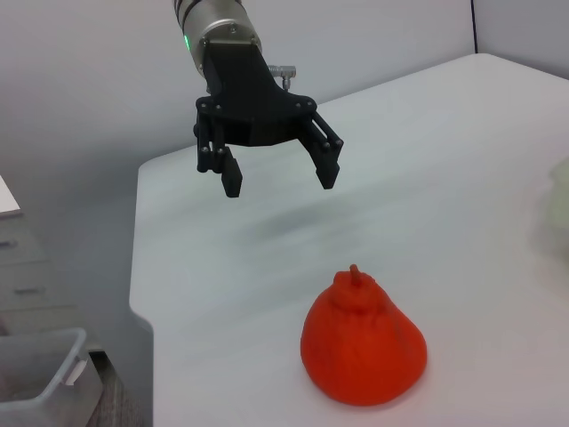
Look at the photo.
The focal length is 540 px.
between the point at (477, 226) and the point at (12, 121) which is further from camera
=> the point at (12, 121)
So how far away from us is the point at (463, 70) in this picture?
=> 86.2cm
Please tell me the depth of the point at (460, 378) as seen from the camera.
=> 35.1cm
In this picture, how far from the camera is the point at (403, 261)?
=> 47.5cm
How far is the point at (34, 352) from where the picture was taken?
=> 151.1cm
